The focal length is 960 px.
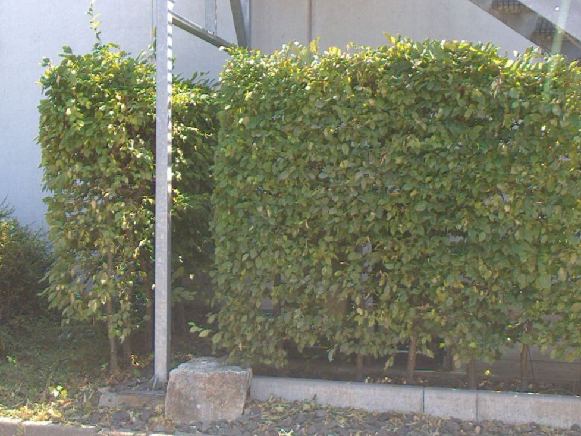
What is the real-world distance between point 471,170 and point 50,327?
3278 mm

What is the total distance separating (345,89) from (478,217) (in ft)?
3.27

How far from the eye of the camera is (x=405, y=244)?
17.9 feet

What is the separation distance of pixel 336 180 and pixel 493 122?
36.3 inches

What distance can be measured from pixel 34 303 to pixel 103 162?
1870mm

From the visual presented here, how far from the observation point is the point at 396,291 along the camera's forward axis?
571 cm

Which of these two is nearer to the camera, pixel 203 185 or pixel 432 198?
pixel 432 198

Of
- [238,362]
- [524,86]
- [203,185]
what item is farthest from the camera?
[203,185]

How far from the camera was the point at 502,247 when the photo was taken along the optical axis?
530cm

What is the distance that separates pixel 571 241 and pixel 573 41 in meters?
1.41

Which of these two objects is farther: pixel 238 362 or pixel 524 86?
pixel 238 362

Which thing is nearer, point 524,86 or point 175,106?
point 524,86

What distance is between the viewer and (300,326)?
5.56 metres

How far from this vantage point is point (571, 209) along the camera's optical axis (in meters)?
5.19

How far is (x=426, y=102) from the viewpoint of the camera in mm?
5287

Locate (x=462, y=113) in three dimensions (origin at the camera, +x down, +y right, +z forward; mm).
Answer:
(-544, 937, 5294)

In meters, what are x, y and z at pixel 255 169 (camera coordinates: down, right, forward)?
(-0.27, -0.20, 5.52)

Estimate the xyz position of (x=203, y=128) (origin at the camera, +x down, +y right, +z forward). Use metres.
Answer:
(-0.59, -0.60, 6.60)

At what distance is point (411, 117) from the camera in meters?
5.32

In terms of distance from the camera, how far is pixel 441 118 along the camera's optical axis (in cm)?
536

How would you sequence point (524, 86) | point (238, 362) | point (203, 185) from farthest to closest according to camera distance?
1. point (203, 185)
2. point (238, 362)
3. point (524, 86)

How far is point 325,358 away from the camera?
6313 millimetres

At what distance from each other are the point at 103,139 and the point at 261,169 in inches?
40.5
